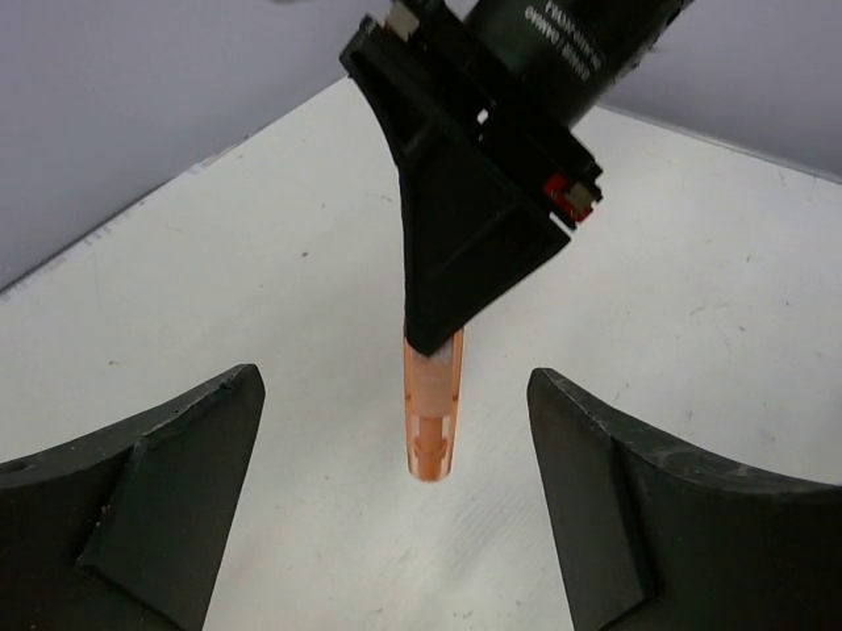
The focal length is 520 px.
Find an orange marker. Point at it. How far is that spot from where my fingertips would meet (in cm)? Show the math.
Where the fingertips would meet: pixel (392, 378), depth ~ 14.9 cm
Orange marker: pixel (430, 377), depth ~ 22.8 cm
Forward = object depth - fingertip depth = 22.8 - 14.9 = 7.9 cm
Right of the fingertips ~ 1.4 cm
Down from the fingertips ~ 0.9 cm
Total distance = sqrt(forward**2 + right**2 + down**2) = sqrt(7.9**2 + 1.4**2 + 0.9**2) = 8.1 cm
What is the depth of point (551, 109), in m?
0.17
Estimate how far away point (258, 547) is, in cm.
36.4
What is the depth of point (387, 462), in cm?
39.2
